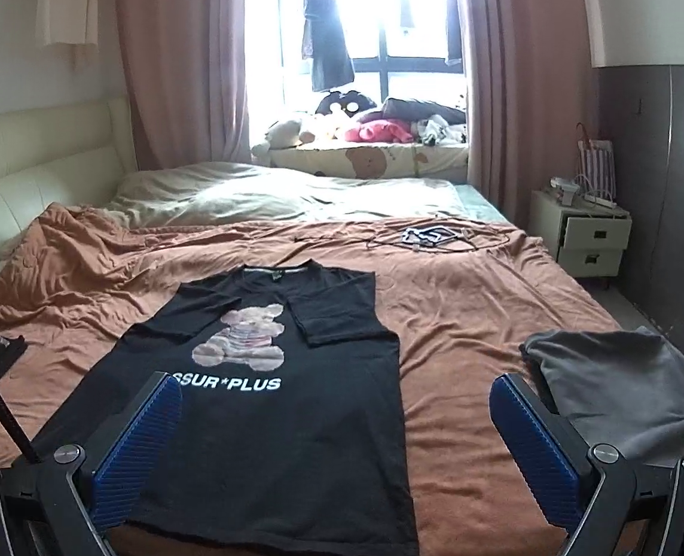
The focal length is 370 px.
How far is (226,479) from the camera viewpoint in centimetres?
30.8

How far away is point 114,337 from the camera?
53.9 centimetres

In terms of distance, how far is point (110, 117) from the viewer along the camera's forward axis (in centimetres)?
150.7

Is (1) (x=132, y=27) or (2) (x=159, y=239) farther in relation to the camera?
(1) (x=132, y=27)

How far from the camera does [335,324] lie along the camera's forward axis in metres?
0.55

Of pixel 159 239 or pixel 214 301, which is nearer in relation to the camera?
pixel 214 301

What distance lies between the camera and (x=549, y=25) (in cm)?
136.3

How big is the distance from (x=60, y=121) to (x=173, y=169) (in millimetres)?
607

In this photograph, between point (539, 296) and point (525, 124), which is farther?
point (525, 124)

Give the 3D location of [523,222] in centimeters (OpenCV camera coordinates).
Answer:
(93.9, -28.4, 179.8)

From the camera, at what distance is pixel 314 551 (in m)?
0.24

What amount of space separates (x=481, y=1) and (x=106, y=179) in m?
1.94

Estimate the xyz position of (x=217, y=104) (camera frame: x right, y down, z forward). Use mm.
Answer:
(-576, -801, 1565)

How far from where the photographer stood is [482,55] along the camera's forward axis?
4.751ft

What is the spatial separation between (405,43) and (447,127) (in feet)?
1.81

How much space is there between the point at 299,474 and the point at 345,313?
29.8 cm

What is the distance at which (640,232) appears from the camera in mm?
1459
